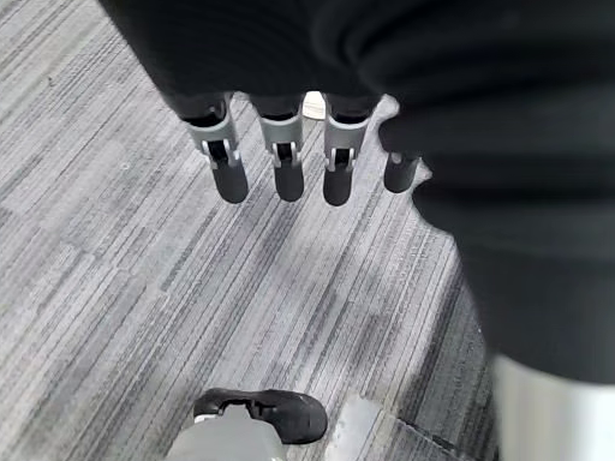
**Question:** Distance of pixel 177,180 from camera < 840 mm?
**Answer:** yes

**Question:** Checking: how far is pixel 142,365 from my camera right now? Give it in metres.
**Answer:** About 0.506 m.

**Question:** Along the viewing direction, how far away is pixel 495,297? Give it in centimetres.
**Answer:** It's about 6.9 cm away.

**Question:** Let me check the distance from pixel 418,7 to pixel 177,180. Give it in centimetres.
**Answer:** The distance is about 55.3 cm.

